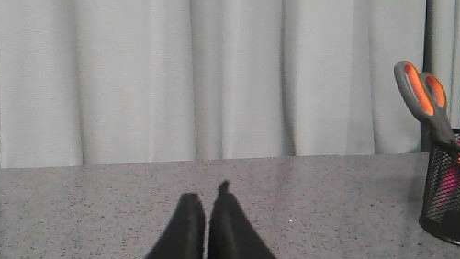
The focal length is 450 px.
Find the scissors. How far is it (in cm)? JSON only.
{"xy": [422, 91], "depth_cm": 48.0}
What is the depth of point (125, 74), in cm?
63.4
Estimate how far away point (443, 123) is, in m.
0.47
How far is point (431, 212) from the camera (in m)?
0.47
